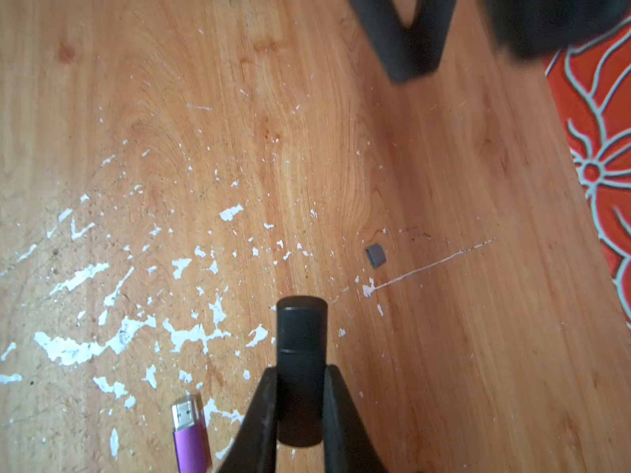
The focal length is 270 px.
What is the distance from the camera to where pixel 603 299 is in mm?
367

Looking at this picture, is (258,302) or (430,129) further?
(430,129)

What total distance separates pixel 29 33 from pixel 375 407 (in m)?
0.403

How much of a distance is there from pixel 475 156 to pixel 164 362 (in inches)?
15.07

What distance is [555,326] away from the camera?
32.9 cm

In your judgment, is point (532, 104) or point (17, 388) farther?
point (532, 104)

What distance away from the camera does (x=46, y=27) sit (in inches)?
7.87

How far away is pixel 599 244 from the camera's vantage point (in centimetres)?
38.5

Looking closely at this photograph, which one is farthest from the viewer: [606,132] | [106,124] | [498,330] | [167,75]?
[606,132]

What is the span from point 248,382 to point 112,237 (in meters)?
0.146

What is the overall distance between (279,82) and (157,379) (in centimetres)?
26.4

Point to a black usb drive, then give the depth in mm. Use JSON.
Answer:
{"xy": [302, 401], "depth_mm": 91}

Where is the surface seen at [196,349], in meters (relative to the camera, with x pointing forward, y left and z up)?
(0.198, 0.090, -0.079)

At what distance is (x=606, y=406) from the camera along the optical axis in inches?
13.09

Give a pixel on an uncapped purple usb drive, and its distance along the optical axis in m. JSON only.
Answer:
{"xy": [189, 434], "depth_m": 0.182}

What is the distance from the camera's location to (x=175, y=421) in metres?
0.182

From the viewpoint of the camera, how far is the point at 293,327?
9.0 centimetres

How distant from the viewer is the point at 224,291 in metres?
0.212

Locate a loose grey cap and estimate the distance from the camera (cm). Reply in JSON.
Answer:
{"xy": [376, 254], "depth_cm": 26.0}

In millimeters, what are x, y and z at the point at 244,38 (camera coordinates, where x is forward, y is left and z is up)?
(259, 72, 186)
